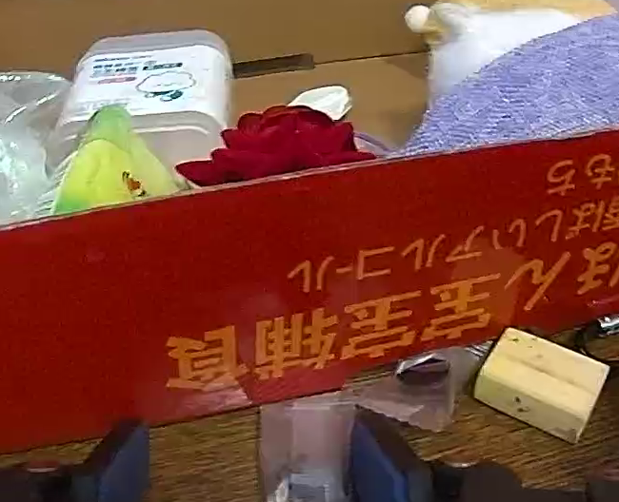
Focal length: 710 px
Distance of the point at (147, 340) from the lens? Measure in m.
approx. 0.153m
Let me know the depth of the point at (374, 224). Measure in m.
approx. 0.152m
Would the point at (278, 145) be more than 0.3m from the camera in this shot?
no
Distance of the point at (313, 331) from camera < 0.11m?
no
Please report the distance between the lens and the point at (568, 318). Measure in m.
approx. 0.196m
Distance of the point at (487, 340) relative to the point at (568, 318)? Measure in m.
approx. 0.027m
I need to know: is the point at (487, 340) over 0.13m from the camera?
yes
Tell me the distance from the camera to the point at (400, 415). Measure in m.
approx. 0.170m
